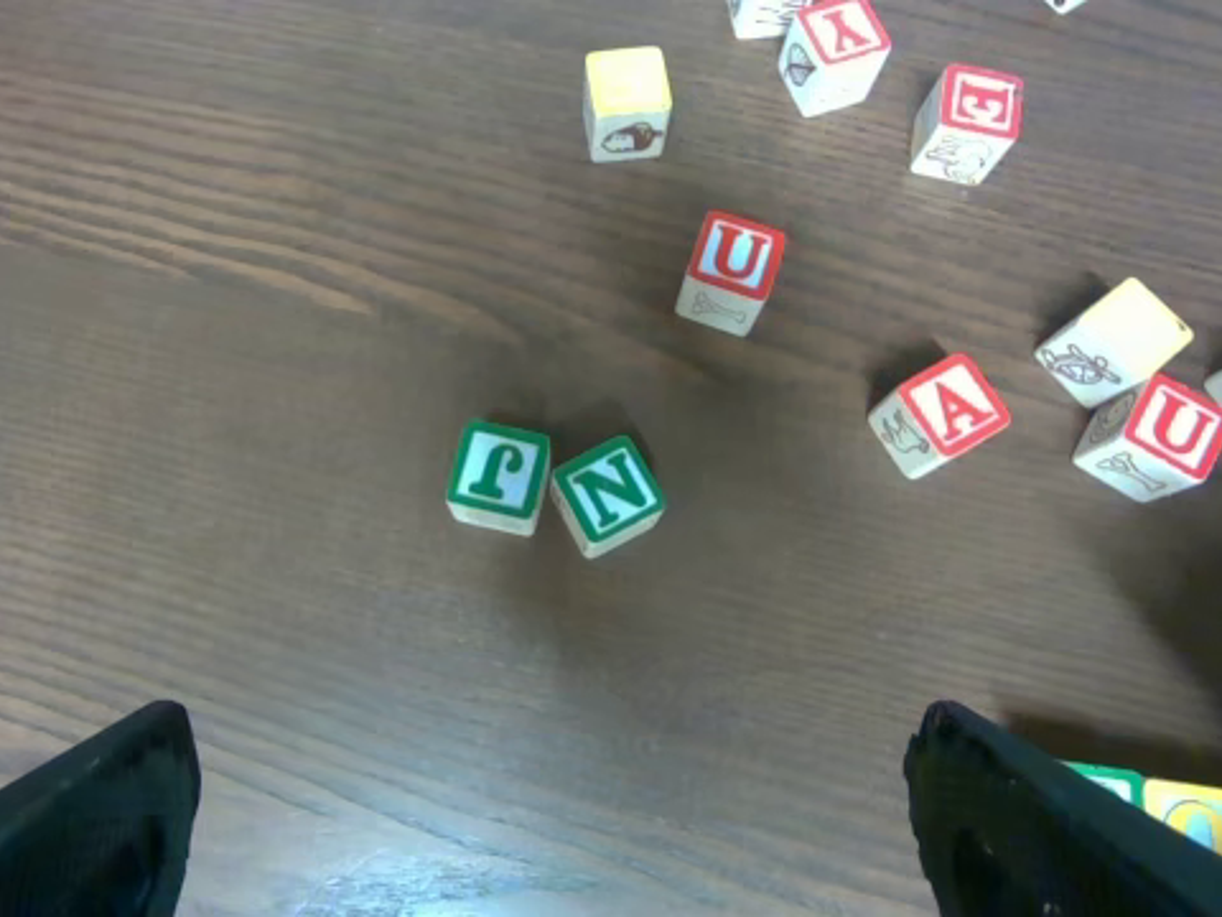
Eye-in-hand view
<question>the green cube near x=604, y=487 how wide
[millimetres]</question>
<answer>32</answer>
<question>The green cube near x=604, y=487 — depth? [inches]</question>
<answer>10.8</answer>
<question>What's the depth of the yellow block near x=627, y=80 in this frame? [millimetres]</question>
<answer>319</answer>
